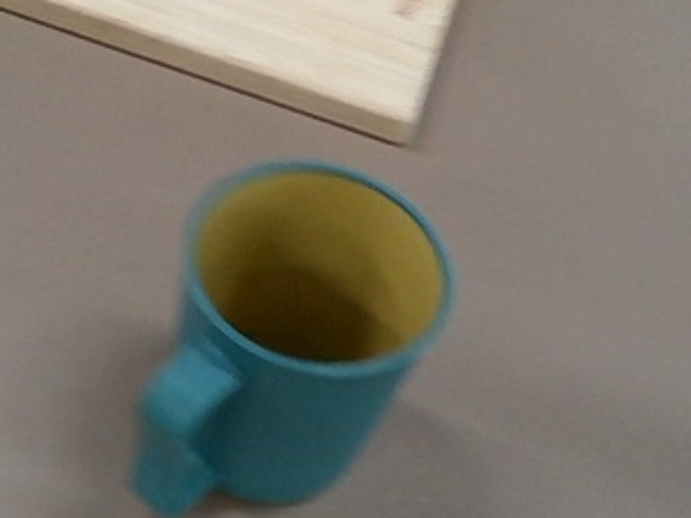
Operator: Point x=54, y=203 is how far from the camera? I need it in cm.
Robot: Approximately 38.1 centimetres.
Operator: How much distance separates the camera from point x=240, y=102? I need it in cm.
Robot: It's roughly 45.5 centimetres from the lens.
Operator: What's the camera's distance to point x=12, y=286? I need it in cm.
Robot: That's 34.8 centimetres.
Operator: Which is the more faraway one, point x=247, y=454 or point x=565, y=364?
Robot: Point x=565, y=364 is the farther one.
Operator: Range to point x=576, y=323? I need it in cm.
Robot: Roughly 41.3 centimetres.
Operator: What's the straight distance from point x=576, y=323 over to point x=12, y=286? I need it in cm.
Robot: Approximately 24.5 centimetres.
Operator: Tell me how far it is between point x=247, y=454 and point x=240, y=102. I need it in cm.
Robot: Close to 22.0 centimetres.
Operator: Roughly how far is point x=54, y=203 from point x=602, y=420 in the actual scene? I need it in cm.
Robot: The distance is about 24.9 centimetres.
